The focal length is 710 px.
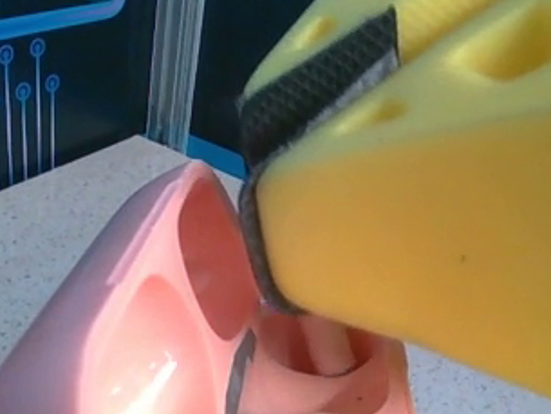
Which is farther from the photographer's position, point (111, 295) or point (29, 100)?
point (29, 100)

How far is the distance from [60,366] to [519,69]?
4.7 cm

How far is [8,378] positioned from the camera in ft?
0.157

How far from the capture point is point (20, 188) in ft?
2.245

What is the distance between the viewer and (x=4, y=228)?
24.55 inches

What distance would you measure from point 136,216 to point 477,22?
0.122 ft

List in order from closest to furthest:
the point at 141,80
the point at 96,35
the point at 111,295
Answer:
1. the point at 111,295
2. the point at 96,35
3. the point at 141,80

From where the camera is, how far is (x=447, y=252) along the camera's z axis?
0.060m

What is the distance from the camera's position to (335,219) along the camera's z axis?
64mm

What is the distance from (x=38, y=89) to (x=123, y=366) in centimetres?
68.0

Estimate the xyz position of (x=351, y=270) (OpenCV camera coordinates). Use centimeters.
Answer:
(0.7, 0.6, 6.6)

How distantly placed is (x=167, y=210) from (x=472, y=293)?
30 mm

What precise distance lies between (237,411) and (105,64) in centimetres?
72.8

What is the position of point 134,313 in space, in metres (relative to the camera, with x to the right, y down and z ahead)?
(-0.012, 0.009, 0.058)

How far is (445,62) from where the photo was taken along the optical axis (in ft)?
0.211

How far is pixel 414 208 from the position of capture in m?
0.060

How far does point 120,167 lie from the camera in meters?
0.756

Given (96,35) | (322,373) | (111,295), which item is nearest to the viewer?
(111,295)

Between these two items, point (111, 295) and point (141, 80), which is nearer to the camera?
point (111, 295)

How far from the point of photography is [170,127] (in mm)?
854

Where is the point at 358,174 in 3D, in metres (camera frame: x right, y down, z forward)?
(0.007, -0.003, 0.061)

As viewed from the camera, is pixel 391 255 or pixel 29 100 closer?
pixel 391 255

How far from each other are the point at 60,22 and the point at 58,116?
96mm
